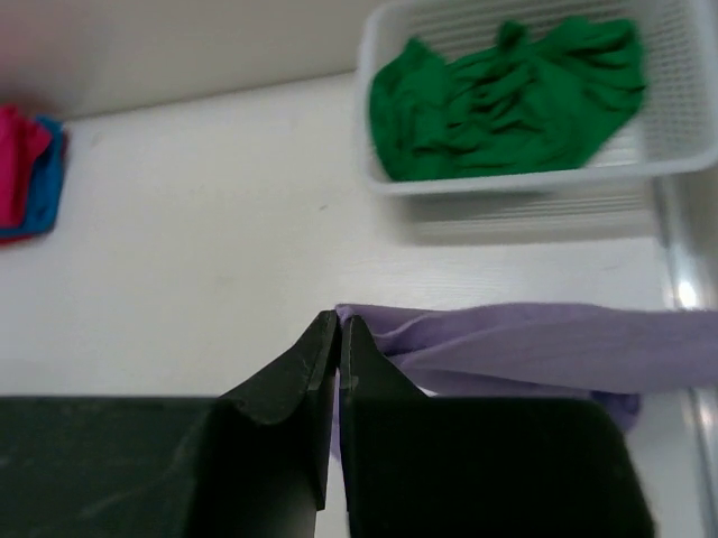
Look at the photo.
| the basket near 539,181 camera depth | 423 mm. |
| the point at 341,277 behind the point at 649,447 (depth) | 143 mm. |
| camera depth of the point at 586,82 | 513 mm. |
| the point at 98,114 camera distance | 794 mm. |
